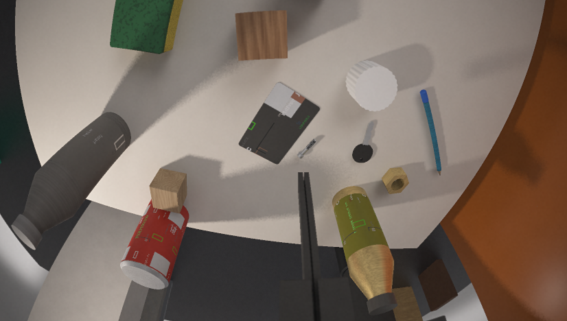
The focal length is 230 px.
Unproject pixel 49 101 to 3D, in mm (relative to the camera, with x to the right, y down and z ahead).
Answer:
(-342, -86, 201)

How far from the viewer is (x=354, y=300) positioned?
1.104ft

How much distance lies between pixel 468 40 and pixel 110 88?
1.406ft

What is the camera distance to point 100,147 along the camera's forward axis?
18.7cm

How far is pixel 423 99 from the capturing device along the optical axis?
224mm

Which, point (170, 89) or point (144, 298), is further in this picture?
point (144, 298)

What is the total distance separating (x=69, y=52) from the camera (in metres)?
0.172

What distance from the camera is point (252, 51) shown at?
0.544 feet

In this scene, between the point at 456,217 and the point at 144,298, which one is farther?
the point at 144,298

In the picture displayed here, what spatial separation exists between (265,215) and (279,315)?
0.253 meters

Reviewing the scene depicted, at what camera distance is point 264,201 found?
0.310 metres

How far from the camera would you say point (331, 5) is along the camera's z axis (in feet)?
0.580

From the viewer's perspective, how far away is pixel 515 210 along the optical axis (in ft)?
0.964

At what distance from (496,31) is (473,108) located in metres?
0.114

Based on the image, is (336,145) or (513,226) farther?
(513,226)

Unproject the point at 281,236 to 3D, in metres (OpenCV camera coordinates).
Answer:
(-0.004, 0.122, 0.355)

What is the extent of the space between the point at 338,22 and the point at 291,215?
25.8 centimetres
